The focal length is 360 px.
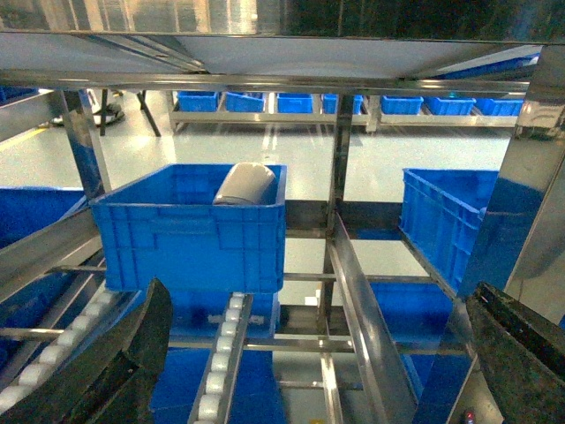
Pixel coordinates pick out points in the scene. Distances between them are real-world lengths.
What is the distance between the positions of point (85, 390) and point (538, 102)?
20.9cm

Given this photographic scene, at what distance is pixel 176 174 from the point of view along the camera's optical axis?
983mm

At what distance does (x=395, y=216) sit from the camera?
101.2 centimetres

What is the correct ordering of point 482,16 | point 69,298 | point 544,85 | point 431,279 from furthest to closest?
1. point 69,298
2. point 431,279
3. point 544,85
4. point 482,16

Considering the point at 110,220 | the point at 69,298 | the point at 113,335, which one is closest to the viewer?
the point at 113,335

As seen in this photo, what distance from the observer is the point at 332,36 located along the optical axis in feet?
0.523

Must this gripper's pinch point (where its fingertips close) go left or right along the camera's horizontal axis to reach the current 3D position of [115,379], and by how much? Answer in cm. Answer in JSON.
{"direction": "left", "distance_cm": 4.6}

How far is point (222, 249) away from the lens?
600mm

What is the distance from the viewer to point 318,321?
122.3 centimetres

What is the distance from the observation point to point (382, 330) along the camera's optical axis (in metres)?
0.510

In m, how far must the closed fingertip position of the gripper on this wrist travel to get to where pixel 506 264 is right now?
0.155

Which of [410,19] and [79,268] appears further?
[79,268]

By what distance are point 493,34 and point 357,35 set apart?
0.054 meters

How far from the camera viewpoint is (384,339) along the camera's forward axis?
49.7 cm

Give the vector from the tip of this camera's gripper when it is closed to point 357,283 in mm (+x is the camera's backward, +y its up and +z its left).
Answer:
(-556, -95, -114)

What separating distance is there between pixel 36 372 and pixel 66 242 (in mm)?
483

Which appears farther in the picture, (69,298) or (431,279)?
(69,298)

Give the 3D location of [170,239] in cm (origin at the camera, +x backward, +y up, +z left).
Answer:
(-59.3, -3.5, 19.9)

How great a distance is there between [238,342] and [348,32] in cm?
47.8

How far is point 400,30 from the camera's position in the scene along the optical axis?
0.136m

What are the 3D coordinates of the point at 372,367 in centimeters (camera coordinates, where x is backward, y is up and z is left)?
(-49.7, -20.8, -11.5)

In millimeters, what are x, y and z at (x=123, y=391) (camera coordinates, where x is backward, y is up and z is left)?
(-77, -38, 37)

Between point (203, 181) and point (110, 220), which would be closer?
point (110, 220)

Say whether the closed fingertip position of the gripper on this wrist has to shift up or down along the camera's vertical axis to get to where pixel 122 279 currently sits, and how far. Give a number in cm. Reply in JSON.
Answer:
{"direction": "down", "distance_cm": 8.3}

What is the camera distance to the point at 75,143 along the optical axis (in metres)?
0.913

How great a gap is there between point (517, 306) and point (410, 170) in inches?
36.89

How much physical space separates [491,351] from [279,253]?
1.838ft
